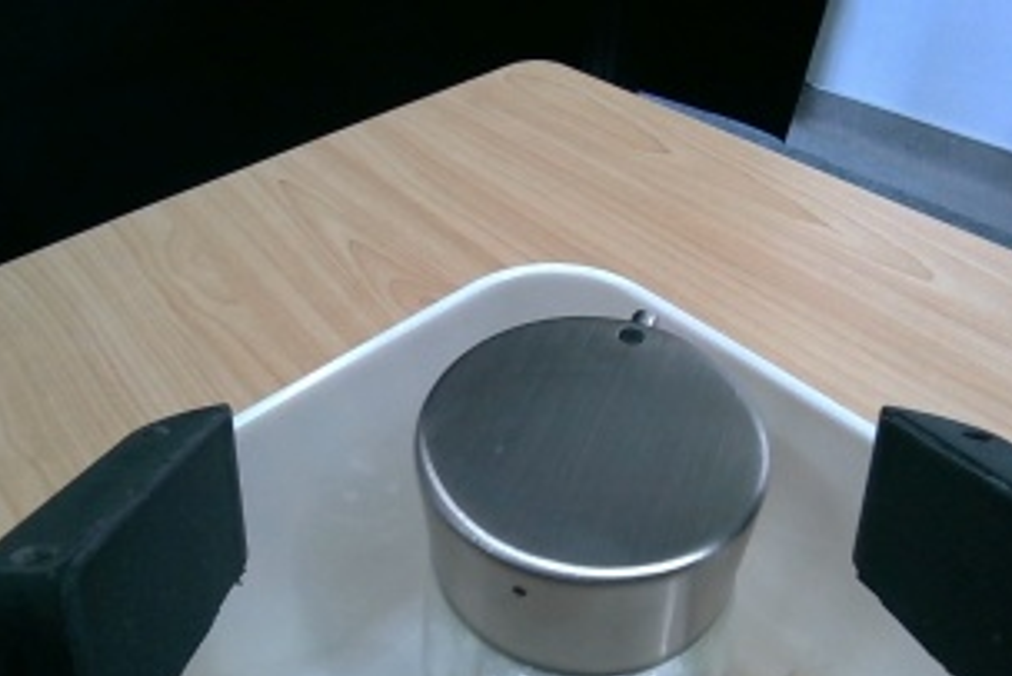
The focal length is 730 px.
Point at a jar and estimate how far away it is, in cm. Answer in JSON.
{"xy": [590, 437], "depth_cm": 10.2}
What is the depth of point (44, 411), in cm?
27.0
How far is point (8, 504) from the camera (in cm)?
24.0
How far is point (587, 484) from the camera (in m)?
0.096
